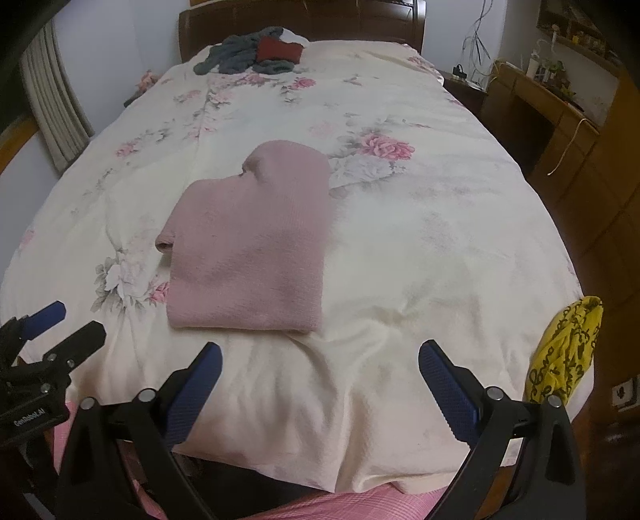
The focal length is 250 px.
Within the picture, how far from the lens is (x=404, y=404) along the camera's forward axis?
9.98 inches

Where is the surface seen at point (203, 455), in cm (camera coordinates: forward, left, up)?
(21.9, 14.8, -23.1)

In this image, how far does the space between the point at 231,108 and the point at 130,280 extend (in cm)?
67.4

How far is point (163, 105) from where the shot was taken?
74.0cm

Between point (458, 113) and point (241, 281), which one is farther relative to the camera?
point (458, 113)

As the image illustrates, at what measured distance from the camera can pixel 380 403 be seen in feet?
0.84

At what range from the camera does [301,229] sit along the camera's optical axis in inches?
11.76

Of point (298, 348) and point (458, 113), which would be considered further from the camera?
point (458, 113)

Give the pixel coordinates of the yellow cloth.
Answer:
[567, 355]

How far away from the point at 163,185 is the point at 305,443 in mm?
588

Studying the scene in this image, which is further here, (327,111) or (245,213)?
(327,111)

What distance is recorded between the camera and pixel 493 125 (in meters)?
1.25

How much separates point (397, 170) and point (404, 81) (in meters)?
0.75

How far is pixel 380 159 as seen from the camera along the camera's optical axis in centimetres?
45.7

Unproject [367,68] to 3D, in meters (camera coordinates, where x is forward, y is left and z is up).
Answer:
(0.841, -0.221, 0.958)

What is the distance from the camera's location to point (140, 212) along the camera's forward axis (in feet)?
1.38

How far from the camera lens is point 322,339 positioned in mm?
288

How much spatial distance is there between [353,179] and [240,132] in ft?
1.29
